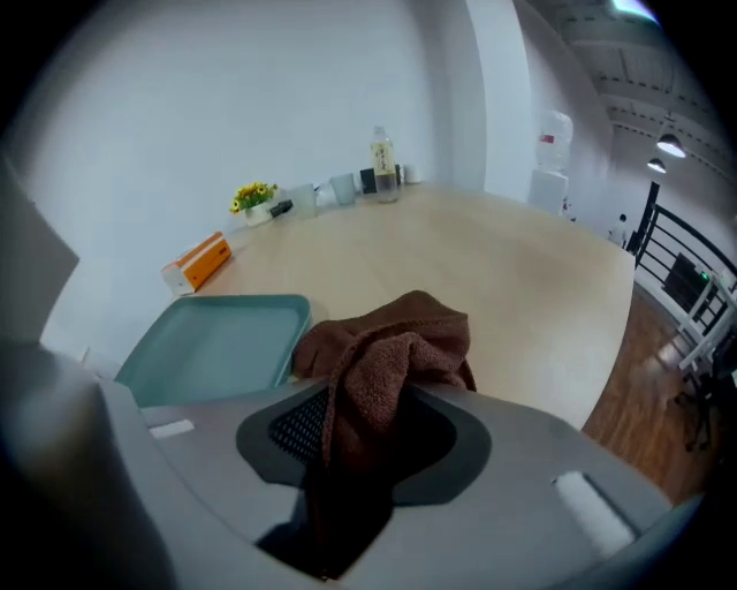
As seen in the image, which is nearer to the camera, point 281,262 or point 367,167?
point 281,262

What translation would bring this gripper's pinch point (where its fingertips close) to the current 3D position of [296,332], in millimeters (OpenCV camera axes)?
(-59, -15, 45)

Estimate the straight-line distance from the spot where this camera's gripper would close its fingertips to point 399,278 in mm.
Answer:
116

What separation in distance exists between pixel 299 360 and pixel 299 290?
10.2cm

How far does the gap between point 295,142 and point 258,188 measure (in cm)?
29.7

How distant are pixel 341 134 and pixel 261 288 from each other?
847 mm

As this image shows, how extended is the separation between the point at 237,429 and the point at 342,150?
976mm

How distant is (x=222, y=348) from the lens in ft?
0.489

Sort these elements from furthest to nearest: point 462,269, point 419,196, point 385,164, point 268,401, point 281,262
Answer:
point 419,196 > point 385,164 > point 281,262 > point 462,269 > point 268,401

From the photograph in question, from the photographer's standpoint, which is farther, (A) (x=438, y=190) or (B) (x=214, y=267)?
(A) (x=438, y=190)

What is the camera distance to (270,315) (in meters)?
0.177

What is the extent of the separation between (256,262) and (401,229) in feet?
0.958

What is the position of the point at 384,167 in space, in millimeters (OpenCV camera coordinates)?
(44, -341, 419)

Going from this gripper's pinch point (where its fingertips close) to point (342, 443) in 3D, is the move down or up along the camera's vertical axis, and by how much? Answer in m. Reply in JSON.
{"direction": "down", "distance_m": 0.035}

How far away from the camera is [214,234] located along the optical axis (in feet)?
1.083

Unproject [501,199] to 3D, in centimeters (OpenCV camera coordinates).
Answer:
(39.5, -27.1, 40.5)

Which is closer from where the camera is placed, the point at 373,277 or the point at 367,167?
the point at 373,277

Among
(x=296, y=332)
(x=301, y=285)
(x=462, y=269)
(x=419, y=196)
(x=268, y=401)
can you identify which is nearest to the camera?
(x=268, y=401)

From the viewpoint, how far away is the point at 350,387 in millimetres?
85

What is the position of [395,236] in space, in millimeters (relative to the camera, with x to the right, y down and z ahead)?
(46, -91, 281)

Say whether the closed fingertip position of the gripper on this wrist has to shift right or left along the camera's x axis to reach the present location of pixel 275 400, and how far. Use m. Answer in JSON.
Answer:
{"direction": "left", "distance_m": 0.034}

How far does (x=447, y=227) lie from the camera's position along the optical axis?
28.3 centimetres

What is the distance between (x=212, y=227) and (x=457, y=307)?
3.547ft

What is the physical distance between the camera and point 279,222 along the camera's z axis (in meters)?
0.548

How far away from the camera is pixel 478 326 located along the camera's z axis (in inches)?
4.90

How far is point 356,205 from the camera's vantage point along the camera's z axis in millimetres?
518

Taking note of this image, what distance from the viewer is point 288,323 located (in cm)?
16.3
